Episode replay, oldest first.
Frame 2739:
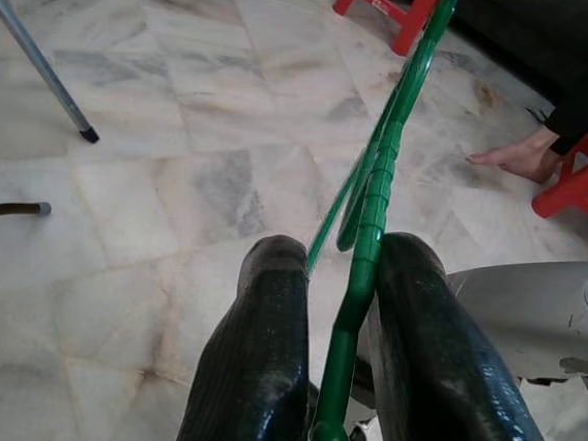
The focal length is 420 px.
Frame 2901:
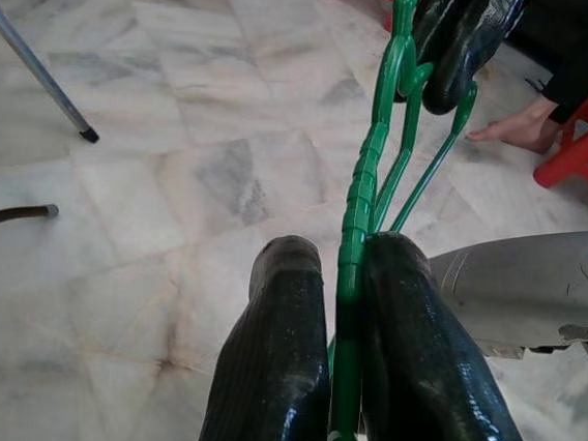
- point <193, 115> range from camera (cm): 112.0
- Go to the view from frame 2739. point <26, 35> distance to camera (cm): 82.9
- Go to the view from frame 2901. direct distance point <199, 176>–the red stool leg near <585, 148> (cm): 115.3
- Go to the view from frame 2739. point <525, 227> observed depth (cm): 132.4
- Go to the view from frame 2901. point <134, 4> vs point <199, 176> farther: point <134, 4>
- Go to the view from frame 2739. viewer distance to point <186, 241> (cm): 92.6
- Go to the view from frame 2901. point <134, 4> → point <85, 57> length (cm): 28.3
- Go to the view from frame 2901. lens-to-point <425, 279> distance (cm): 7.2
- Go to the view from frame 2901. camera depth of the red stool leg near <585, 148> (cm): 126.3
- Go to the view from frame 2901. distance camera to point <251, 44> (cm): 133.9
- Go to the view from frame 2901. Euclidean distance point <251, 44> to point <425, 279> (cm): 139.5
